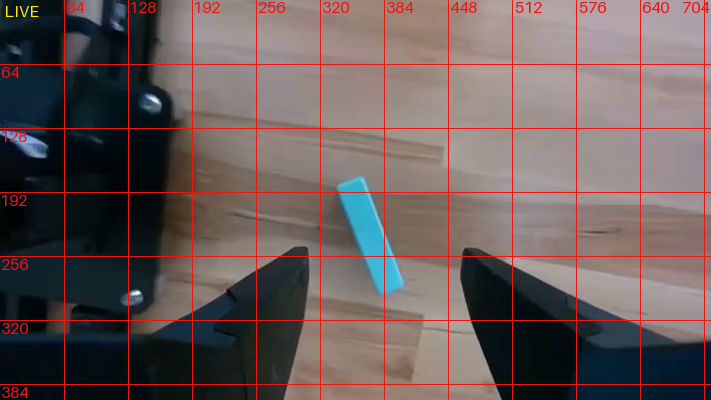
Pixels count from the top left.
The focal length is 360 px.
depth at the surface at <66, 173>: 16.9 centimeters
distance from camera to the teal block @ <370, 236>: 18.4 centimeters
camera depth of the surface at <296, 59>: 20.4 centimeters
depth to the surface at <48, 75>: 18.3 centimeters
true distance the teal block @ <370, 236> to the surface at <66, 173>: 14.9 centimeters
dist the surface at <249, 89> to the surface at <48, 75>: 9.9 centimeters
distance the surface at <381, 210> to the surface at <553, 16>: 14.3 centimeters
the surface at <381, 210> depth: 21.2 centimeters
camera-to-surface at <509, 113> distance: 20.2 centimeters
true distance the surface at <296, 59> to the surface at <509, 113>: 12.5 centimeters
